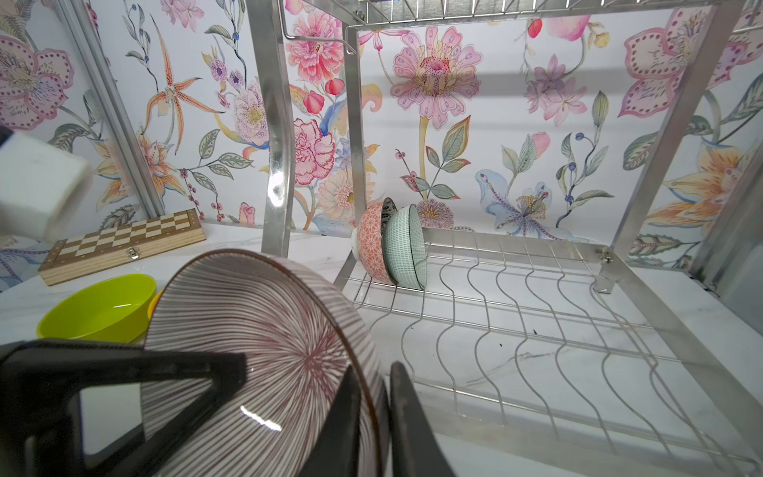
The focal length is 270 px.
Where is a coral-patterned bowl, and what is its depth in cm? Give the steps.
Location: (374, 219)
Edge pixels: (373, 277), (375, 204)
Span in pixels = sqrt((375 - 373)^2 + (277 - 204)^2) = 73 px
Physical span ≈ 9.1 cm
Depth = focal length * physical span / span in pixels = 270 * 9.1 / 73 = 33.7 cm
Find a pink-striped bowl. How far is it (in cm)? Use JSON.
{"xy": [239, 302], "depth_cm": 12.6}
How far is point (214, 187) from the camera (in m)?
0.664
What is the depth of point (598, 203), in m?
0.482
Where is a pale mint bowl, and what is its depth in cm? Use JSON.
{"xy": [403, 249], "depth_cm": 32.7}
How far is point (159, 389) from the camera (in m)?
0.117
